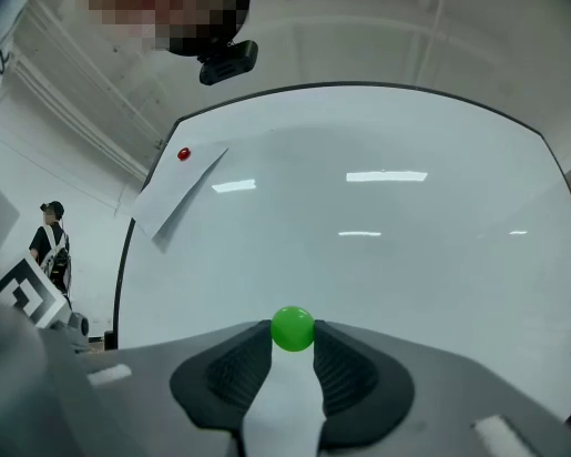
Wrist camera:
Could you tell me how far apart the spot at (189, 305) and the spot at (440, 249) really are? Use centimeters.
Roughly 32.9 cm in a straight line.
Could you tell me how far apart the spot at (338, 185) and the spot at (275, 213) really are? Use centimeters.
Roughly 9.0 cm in a straight line.
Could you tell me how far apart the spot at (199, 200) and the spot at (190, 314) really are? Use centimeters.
Roughly 17.5 cm in a straight line.
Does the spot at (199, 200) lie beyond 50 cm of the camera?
No.
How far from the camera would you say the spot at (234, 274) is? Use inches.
7.9 in.
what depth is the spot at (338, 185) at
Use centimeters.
Roughly 21.0 cm.
